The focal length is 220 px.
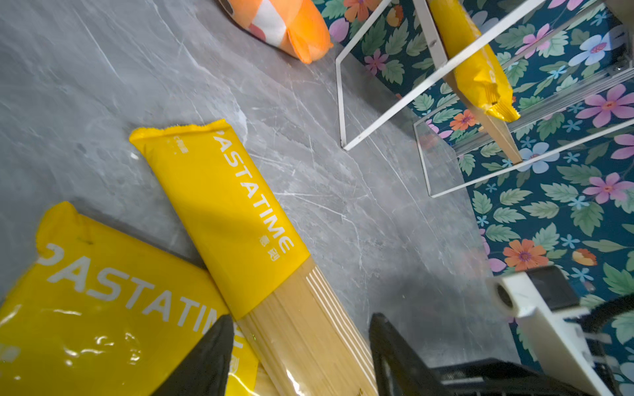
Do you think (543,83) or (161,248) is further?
(543,83)

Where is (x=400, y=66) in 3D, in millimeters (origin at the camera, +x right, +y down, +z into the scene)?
(247, -321, 565)

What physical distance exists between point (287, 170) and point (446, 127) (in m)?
0.709

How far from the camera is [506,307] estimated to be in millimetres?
194

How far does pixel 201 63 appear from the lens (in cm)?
24.4

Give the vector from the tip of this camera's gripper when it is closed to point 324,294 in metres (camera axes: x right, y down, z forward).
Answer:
(0.018, 0.028, 0.104)

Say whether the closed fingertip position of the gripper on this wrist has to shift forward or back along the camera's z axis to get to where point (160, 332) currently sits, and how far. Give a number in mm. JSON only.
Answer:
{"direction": "forward", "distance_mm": 36}

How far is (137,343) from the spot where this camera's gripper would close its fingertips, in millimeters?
99

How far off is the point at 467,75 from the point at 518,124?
68.2 centimetres

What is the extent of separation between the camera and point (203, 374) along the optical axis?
64mm

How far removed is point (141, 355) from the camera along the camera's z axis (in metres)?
0.123

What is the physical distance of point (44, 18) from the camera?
0.554 feet

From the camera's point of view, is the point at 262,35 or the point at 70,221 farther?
the point at 262,35

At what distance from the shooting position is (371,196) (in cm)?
36.2

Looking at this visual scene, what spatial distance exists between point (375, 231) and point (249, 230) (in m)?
0.218

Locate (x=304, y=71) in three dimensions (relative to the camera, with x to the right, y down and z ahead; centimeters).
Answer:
(0.1, -19.8, 36.2)

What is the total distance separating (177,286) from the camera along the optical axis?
14.5 cm

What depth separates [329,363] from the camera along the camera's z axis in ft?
0.566

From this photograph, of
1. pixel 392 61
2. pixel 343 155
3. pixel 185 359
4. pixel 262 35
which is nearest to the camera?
pixel 185 359

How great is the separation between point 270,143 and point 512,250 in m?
0.763

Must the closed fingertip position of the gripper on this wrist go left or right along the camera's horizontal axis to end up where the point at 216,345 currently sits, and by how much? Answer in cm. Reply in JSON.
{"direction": "left", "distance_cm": 2.8}

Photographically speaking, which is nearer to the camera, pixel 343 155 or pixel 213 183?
pixel 213 183

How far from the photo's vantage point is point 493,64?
0.785 feet

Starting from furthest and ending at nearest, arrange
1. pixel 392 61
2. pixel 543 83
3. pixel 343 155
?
pixel 543 83 → pixel 392 61 → pixel 343 155

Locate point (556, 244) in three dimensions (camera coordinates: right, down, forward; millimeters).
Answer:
(648, 105, 566)

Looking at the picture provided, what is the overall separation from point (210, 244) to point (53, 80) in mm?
159

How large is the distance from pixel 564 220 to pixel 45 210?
93.4cm
